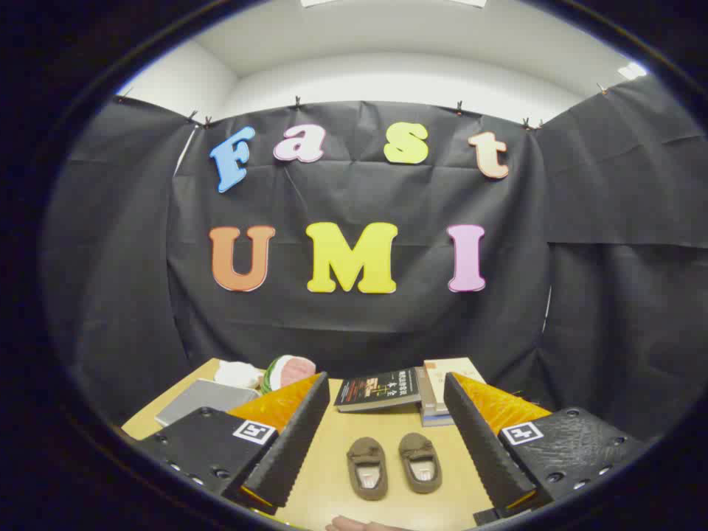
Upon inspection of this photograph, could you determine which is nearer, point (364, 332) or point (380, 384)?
point (380, 384)

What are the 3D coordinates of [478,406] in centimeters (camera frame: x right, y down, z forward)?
(5.7, 8.0, 8.4)

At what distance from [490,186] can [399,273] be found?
23.72 inches

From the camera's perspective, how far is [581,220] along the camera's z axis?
59.4cm

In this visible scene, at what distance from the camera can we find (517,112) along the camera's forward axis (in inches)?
30.05

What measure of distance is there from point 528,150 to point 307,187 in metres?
1.081

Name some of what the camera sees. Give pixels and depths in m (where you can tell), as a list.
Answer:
- dark book (379, 389): 0.630 m
- tabletop (331, 472)

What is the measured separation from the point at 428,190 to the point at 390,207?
18.4 cm

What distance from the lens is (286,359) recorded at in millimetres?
736

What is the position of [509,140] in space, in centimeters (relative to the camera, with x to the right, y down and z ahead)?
(72.3, -73.0, 82.5)

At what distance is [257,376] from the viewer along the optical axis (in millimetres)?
697

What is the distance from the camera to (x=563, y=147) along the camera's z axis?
1.985ft

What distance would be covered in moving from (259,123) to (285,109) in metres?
0.162

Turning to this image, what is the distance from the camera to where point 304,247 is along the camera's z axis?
0.956 metres

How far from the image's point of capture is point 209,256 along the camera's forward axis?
97.8cm

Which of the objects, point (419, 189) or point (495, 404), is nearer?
point (495, 404)

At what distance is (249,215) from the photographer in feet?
3.193
